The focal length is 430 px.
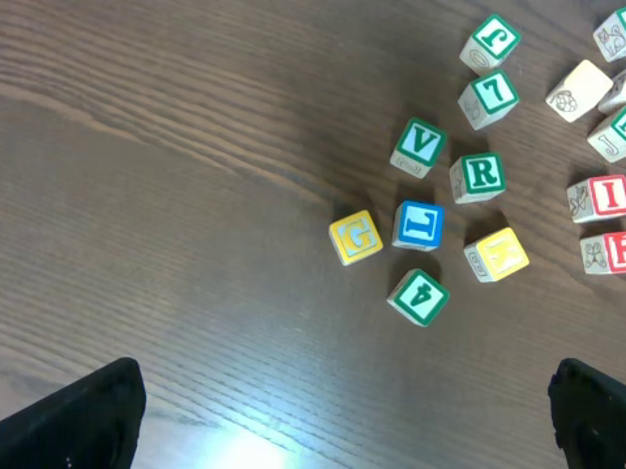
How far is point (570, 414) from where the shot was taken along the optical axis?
0.276 ft

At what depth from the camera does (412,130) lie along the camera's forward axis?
309mm

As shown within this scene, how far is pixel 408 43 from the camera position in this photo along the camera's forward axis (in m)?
0.35

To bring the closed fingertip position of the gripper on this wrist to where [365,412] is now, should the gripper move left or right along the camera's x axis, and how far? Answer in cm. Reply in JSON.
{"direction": "right", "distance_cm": 3.3}

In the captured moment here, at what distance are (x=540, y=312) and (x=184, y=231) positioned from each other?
0.28 meters

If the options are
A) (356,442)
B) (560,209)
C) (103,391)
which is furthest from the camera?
(560,209)

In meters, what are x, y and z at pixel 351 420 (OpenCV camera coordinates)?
(0.029, 0.136, 0.308)

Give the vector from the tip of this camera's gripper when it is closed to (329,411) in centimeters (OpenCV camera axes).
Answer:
(0.6, 9.6, 21.5)

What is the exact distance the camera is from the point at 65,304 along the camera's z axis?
1.072ft

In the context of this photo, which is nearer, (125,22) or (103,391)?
(103,391)

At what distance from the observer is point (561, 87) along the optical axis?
0.32 metres

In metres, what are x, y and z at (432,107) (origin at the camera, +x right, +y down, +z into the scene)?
(0.099, -0.105, 0.343)

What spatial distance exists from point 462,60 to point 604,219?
0.17m

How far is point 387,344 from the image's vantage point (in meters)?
0.32

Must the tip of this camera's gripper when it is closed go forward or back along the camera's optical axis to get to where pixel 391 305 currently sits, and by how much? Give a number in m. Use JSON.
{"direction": "forward", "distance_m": 0.223}

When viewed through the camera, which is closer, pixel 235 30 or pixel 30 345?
pixel 30 345

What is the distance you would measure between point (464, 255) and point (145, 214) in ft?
0.82

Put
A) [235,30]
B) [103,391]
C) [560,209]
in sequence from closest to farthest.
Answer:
1. [103,391]
2. [560,209]
3. [235,30]

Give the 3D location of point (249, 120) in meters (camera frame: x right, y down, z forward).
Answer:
(-0.050, -0.092, 0.345)

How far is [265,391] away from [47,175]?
0.778 ft

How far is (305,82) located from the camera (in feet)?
1.14

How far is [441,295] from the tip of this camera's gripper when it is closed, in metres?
0.21

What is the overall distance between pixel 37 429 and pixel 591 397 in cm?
9.6

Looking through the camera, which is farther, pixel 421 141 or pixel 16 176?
pixel 16 176

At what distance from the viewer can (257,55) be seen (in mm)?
353

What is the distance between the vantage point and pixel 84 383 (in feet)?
0.27

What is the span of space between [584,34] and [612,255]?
7.84 inches
